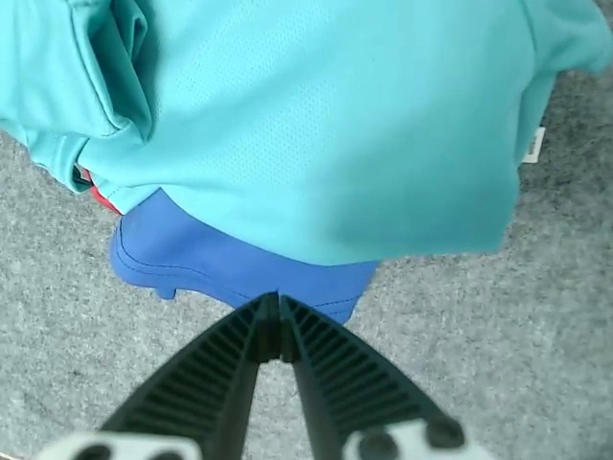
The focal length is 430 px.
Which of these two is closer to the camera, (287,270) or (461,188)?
(461,188)

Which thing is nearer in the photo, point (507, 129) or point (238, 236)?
point (507, 129)

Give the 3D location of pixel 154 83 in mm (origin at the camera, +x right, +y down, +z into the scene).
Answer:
(-57, -56, 165)

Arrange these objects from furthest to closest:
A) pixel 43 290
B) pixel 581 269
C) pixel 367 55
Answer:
pixel 43 290, pixel 581 269, pixel 367 55

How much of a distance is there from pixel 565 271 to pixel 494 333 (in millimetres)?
46

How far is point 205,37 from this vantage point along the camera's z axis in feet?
0.49

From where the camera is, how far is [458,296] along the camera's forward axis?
22.7 cm

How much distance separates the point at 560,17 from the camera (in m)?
0.13

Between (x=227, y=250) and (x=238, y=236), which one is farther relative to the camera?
(x=227, y=250)

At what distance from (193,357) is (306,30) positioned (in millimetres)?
102

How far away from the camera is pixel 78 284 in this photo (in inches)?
11.06

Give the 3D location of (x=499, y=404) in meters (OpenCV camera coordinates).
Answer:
(0.102, 0.091, 0.228)

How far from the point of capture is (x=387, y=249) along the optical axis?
0.16 meters

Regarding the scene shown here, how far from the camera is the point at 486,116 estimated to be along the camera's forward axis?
0.445 feet

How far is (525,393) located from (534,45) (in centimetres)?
17.4

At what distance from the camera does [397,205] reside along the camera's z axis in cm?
14.9

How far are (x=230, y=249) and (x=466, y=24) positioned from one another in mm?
122

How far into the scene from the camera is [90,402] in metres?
0.29

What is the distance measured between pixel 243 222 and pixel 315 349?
7.1 centimetres

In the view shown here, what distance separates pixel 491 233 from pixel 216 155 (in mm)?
102

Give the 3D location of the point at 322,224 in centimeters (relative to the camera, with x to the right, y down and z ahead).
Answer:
(0.6, -0.2, 15.5)

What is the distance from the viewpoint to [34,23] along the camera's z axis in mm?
144

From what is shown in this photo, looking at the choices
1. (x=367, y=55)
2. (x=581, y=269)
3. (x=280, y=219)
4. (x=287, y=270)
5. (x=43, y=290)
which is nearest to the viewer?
(x=367, y=55)
